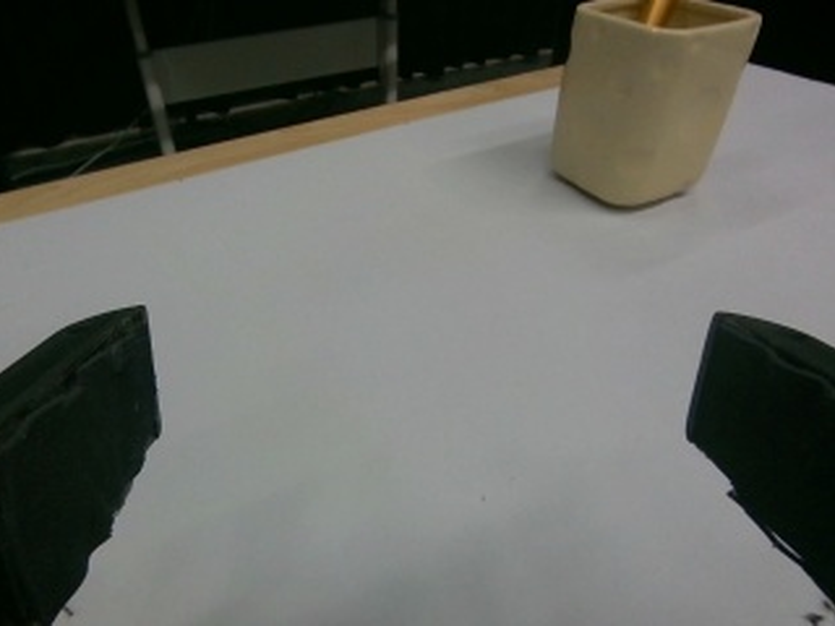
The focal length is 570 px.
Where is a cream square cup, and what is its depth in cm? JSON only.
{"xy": [648, 74], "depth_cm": 31.5}
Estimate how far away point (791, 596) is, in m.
0.18
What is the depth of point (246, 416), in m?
0.25
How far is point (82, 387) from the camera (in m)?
0.07
